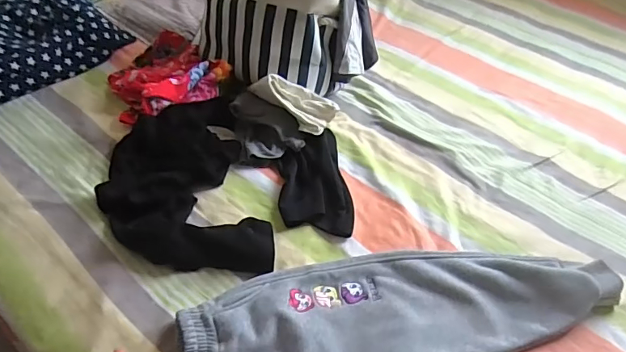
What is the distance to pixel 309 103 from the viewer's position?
0.87 metres

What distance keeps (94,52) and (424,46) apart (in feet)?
2.73

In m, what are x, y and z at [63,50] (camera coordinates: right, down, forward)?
(-0.540, -0.272, 0.982)

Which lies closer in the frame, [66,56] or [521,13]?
[66,56]

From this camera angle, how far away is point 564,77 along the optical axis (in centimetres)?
117.1

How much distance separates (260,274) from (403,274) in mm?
220

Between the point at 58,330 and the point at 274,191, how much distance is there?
15.11 inches

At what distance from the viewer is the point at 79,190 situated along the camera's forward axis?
0.77 metres

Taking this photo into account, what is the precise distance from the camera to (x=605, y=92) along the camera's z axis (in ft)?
3.68

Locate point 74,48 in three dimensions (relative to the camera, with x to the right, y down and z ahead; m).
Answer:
(-0.526, -0.281, 1.001)

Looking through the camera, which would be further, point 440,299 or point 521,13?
point 521,13

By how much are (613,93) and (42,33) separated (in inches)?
53.47

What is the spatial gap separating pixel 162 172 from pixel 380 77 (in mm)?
576

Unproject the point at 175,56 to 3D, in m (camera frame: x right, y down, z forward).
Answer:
(-0.305, -0.263, 1.001)

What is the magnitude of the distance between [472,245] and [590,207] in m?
0.27

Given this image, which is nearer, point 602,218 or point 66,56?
point 602,218

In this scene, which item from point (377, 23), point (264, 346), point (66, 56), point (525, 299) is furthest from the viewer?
point (377, 23)

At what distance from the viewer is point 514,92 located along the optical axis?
3.669 feet

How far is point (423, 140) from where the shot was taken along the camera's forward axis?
0.93 metres

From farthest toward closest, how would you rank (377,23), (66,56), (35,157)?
(377,23) > (66,56) > (35,157)

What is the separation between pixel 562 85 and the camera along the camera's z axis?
3.797 ft

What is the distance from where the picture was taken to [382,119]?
97.0 centimetres

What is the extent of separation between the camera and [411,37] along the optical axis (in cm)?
126.2
